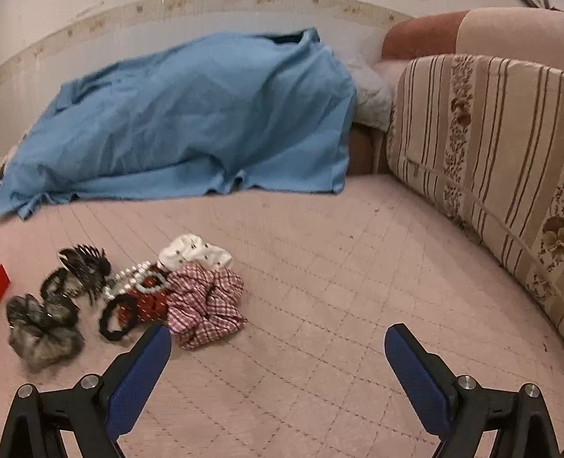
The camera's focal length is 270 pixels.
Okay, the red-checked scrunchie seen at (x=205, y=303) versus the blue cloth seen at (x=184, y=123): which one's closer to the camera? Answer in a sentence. For the red-checked scrunchie seen at (x=205, y=303) versus the blue cloth seen at (x=184, y=123), closer to the camera is the red-checked scrunchie.
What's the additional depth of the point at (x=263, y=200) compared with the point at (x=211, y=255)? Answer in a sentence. The depth gap between the point at (x=211, y=255) and the farther point at (x=263, y=200) is 22.9 centimeters.
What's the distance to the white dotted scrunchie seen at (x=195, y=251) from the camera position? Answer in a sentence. The distance between the lens and the white dotted scrunchie seen at (x=195, y=251) is 25.3 centimeters.
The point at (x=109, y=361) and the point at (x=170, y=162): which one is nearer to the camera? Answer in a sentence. Looking at the point at (x=109, y=361) and the point at (x=170, y=162), the camera sits closer to the point at (x=109, y=361).
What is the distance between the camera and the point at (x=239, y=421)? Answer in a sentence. In camera coordinates, the point at (x=239, y=421) has a depth of 16.0 centimeters.
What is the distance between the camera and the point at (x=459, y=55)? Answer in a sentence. Along the camera's viewing axis, the point at (x=459, y=55) is 33.3 centimeters out.
